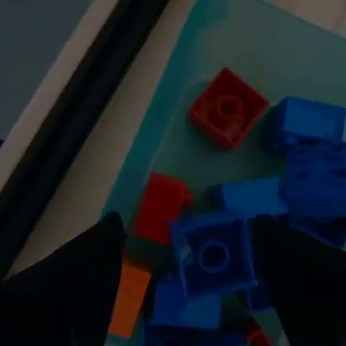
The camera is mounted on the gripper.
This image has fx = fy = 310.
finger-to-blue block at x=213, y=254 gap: 4.0 centimeters
